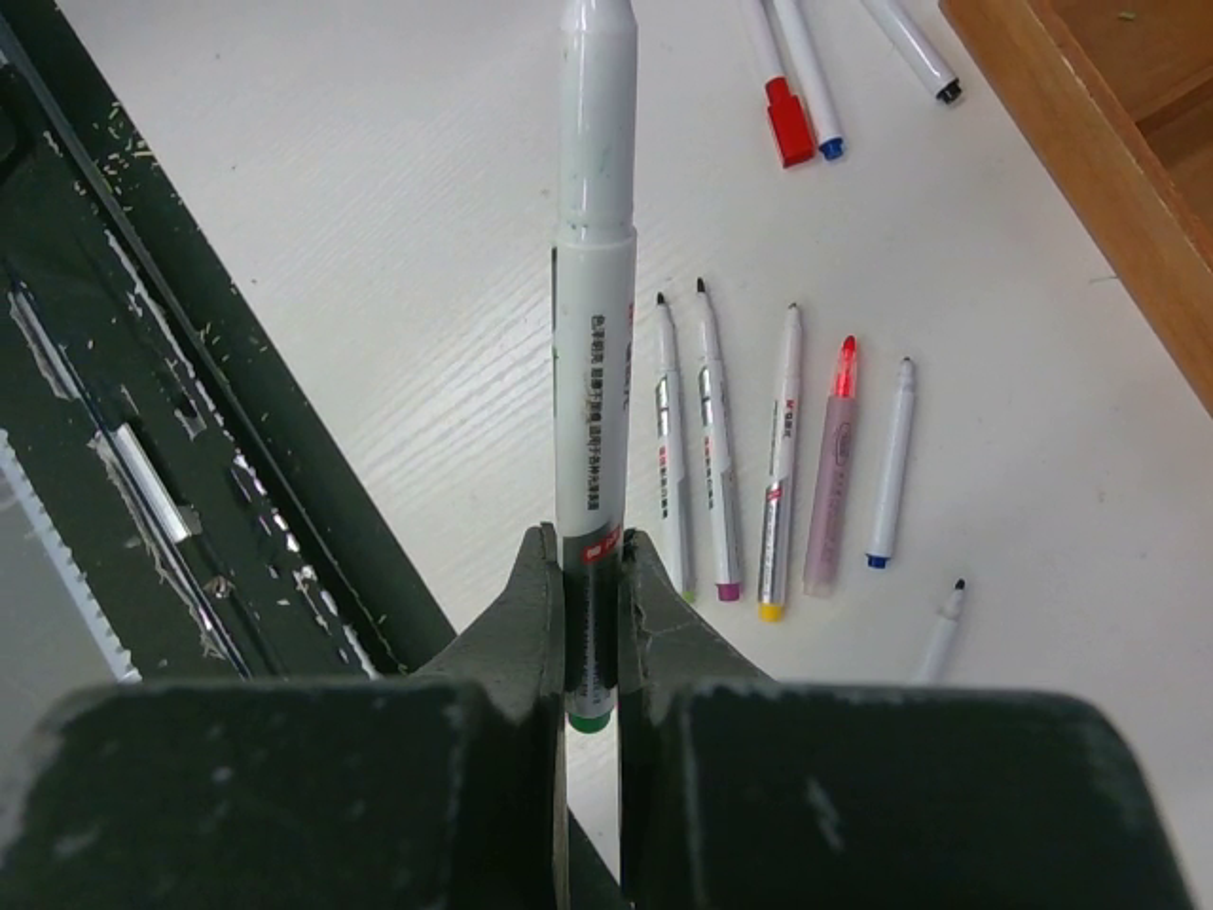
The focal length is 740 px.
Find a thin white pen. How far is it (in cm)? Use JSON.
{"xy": [713, 399], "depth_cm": 30.6}
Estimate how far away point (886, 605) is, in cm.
29.6
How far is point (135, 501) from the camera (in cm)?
37.4
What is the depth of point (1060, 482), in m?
0.28
